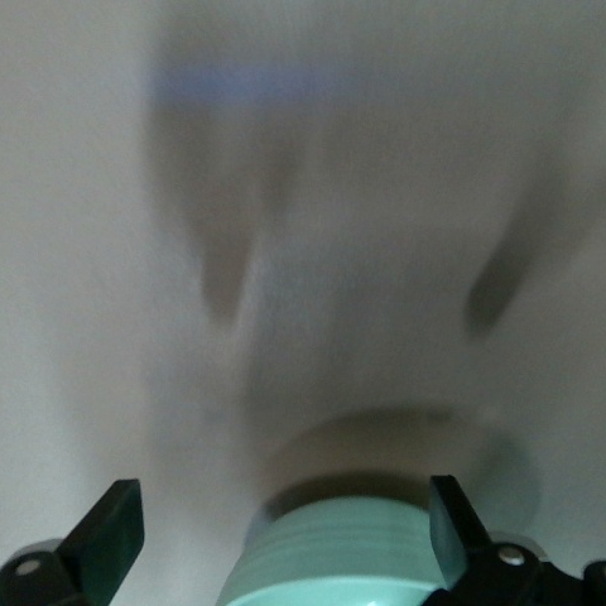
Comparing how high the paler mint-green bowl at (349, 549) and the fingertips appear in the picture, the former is lower.
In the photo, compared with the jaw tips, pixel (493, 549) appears lower.
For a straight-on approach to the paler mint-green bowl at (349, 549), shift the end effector 0.8 in right and 1.2 in down.
